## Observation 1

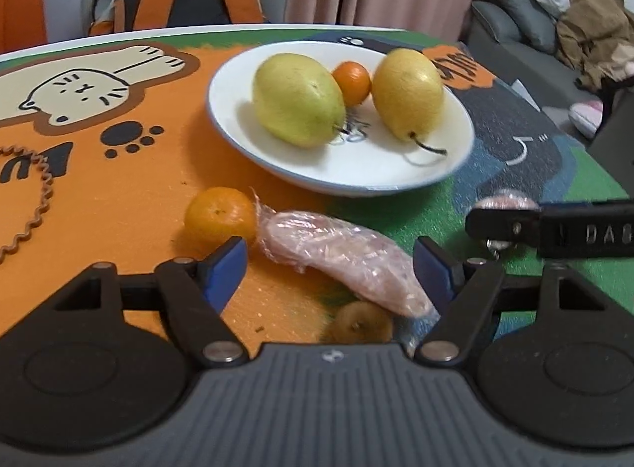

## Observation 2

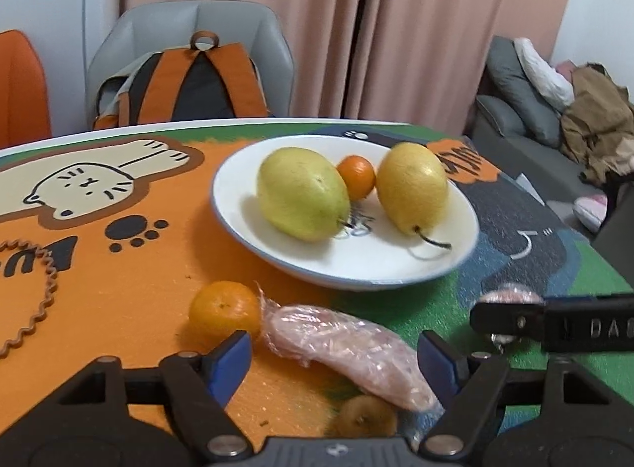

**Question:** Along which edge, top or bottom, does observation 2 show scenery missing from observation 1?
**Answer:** top

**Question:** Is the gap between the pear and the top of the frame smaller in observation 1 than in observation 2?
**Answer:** yes

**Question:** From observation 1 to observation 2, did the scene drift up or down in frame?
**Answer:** down

